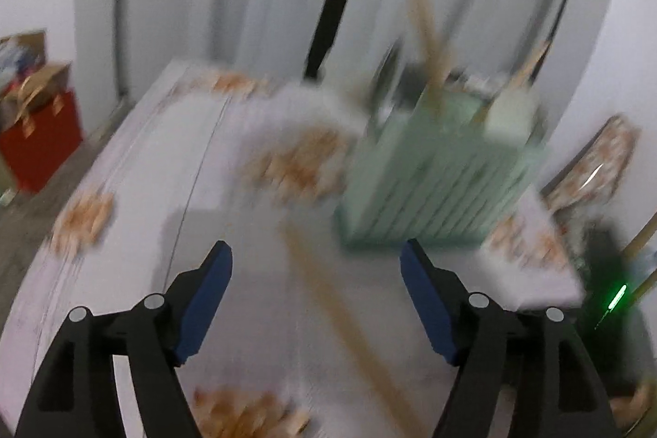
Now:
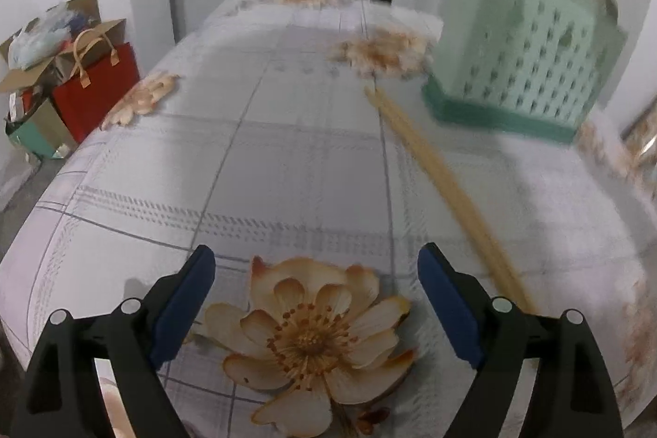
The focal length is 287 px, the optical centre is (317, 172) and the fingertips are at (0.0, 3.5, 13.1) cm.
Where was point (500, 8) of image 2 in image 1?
[411, 159]
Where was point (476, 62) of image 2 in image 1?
[384, 204]
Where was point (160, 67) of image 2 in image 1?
[97, 177]
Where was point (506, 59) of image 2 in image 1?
[414, 197]
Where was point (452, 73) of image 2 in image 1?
[360, 212]
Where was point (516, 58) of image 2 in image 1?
[425, 194]
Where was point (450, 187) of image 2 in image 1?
[344, 324]
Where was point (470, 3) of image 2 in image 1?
[381, 156]
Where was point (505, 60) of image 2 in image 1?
[414, 198]
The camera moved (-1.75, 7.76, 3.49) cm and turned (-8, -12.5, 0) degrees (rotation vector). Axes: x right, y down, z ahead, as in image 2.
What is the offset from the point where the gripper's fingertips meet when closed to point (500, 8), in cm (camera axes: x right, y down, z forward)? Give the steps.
In image 1: (411, 159)
Lens distortion: too large to triangulate
Depth by eye ≈ 13.9 cm
Right of the camera ≈ 12.2 cm
Down from the camera ≈ -11.0 cm
Offset = (right, down, depth) − fingertips = (12.2, -11.0, 13.9) − (0.0, 3.5, 13.1) = (12.2, -14.5, 0.8) cm
Is that point where the fingertips would close? no
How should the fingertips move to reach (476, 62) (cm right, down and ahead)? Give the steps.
In image 1: (384, 204)
Lens distortion: too large to triangulate
Depth by eye ≈ 17.4 cm
Right of the camera ≈ 11.5 cm
Down from the camera ≈ -8.0 cm
Offset = (right, down, depth) − fingertips = (11.5, -8.0, 17.4) − (0.0, 3.5, 13.1) = (11.5, -11.5, 4.3) cm
Is that point where the fingertips would close? no
